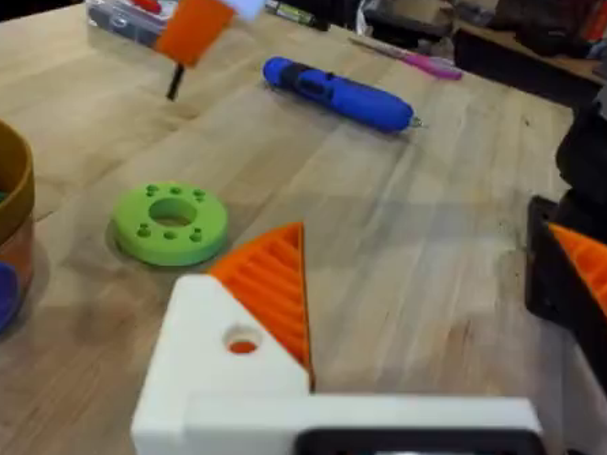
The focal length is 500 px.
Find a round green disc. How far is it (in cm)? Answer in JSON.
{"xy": [170, 217], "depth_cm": 41.2}
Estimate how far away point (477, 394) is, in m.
0.35
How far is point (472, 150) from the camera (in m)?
0.66
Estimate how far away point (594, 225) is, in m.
0.42
